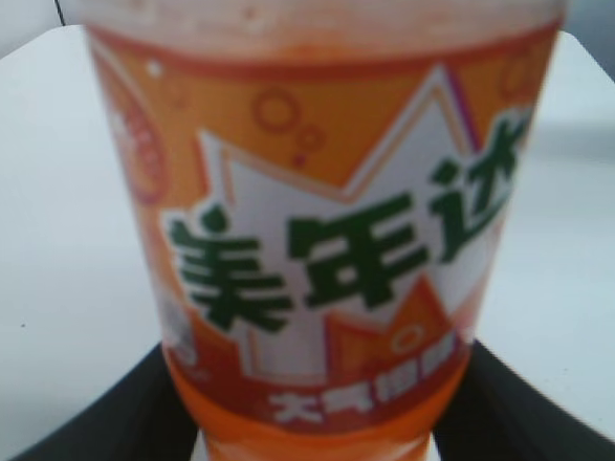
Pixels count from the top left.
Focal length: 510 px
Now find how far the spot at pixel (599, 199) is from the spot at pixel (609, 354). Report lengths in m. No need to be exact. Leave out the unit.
0.12
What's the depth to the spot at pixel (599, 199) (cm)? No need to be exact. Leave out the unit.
31
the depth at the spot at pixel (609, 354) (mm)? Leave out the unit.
221
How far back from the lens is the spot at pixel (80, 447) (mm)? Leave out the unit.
73
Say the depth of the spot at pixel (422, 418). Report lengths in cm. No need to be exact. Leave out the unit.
9
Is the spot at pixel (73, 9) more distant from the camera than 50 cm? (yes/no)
yes
